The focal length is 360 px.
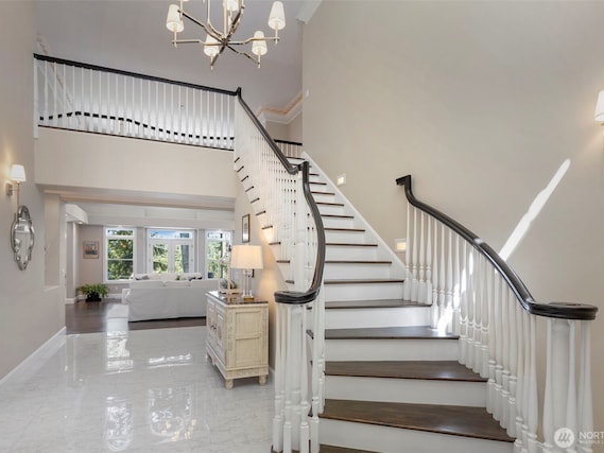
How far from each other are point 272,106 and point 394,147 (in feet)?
21.2

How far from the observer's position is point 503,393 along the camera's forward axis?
222 centimetres

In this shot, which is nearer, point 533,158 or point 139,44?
point 533,158

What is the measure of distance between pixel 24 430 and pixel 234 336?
1.85 meters

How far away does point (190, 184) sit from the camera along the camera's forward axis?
19.9 feet

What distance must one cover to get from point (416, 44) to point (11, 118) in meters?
4.59

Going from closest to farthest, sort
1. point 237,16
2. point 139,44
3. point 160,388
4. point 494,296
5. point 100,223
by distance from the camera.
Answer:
point 494,296 → point 237,16 → point 160,388 → point 139,44 → point 100,223

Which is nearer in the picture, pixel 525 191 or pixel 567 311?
pixel 567 311

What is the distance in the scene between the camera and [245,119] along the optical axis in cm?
545

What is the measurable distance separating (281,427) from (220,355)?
199cm

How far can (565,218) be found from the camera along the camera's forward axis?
7.29 feet

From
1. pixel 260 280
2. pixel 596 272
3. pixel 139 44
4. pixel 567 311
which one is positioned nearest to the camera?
pixel 567 311

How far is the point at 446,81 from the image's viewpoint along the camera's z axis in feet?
10.8

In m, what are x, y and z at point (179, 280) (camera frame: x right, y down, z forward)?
(-2.95, 1.31, 8.88)

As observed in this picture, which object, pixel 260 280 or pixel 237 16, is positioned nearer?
pixel 237 16

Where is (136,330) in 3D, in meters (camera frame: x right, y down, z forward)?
(-3.15, 1.98, 7.01)

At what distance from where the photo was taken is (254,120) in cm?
493

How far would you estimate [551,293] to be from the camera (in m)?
2.30

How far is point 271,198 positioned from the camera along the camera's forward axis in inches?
164

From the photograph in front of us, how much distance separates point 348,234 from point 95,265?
37.3ft

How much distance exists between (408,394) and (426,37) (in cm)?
327

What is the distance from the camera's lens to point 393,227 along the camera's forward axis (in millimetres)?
4023

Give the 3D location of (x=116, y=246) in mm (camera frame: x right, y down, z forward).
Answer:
(-6604, 718, 13123)
